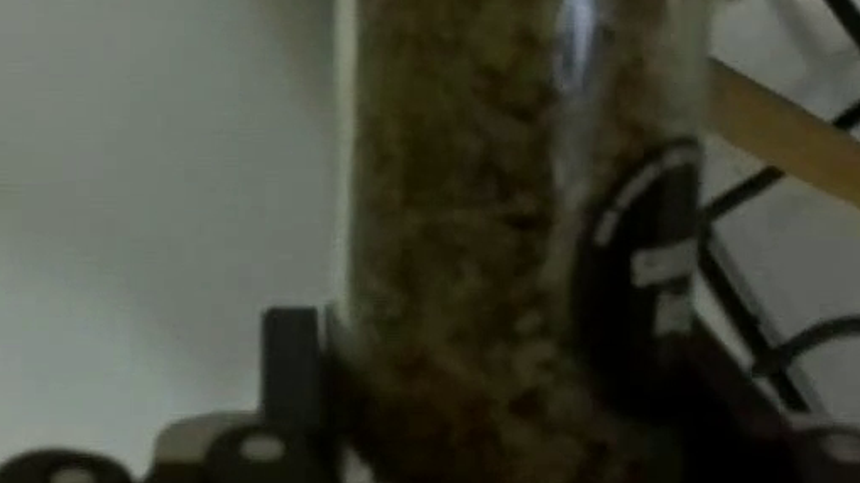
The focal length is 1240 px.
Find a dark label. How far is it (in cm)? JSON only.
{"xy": [632, 289], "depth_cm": 14.1}
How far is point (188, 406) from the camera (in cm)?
43.6
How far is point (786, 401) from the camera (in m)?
0.463
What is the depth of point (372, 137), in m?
0.149
